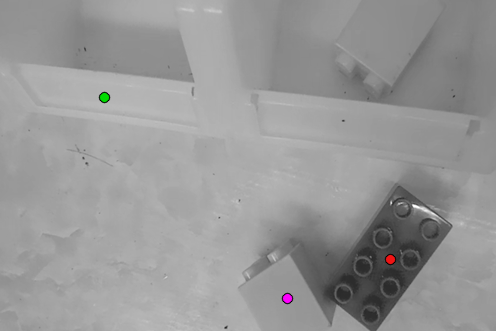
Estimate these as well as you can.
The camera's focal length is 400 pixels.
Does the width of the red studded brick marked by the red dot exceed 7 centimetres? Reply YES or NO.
NO

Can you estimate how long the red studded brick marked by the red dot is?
approximately 6.4 centimetres

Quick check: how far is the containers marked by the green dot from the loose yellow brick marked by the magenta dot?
approximately 12.7 centimetres

